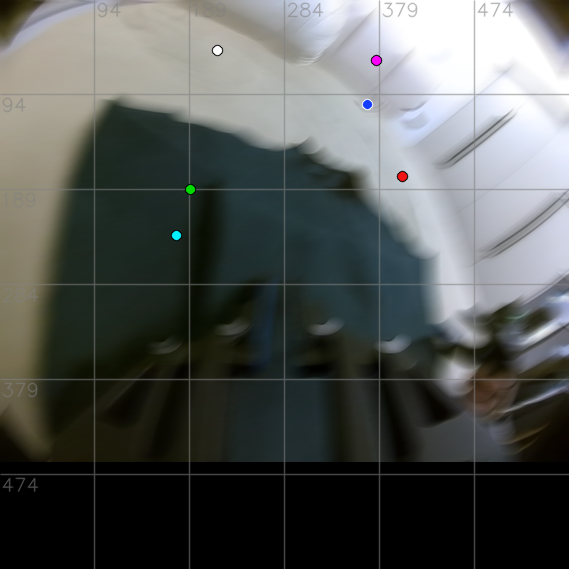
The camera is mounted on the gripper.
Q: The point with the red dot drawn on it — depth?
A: about 0.654 metres
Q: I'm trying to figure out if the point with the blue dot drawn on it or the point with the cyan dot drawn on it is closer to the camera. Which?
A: the point with the cyan dot drawn on it
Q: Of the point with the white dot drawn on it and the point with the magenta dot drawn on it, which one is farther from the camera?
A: the point with the magenta dot drawn on it
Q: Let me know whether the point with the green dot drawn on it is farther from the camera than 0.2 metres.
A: no
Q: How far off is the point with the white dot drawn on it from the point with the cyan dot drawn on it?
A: about 0.475 metres
